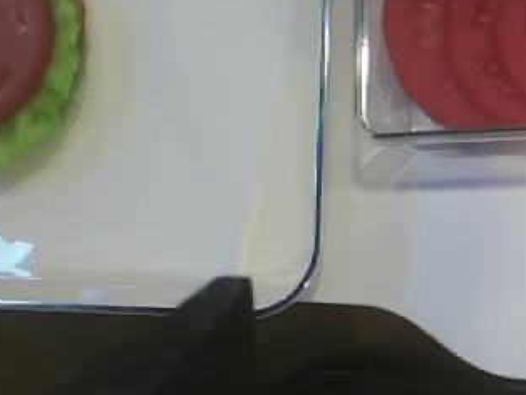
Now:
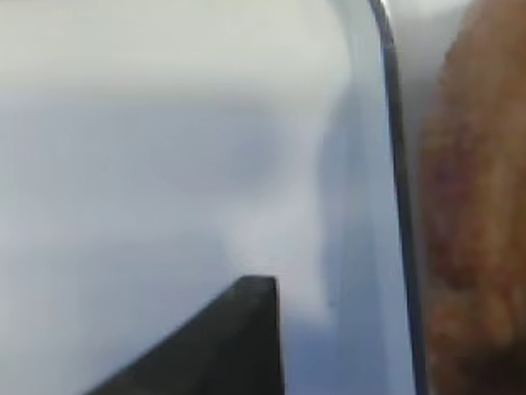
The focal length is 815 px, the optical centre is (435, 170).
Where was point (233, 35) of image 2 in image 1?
out of view
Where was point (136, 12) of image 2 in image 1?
out of view
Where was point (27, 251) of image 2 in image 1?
out of view
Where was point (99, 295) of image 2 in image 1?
out of view
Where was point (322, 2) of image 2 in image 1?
out of view
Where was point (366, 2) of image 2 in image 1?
out of view
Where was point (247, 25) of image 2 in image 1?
out of view
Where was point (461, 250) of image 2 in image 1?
out of view
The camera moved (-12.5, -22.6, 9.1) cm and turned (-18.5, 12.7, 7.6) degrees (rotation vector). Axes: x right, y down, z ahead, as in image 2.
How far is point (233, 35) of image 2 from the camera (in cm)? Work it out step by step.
Same point in image 1: out of view, so can't triangulate
Depth ≈ 17.8 cm
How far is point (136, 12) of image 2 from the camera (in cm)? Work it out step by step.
Same point in image 1: out of view, so can't triangulate
Depth ≈ 17.8 cm
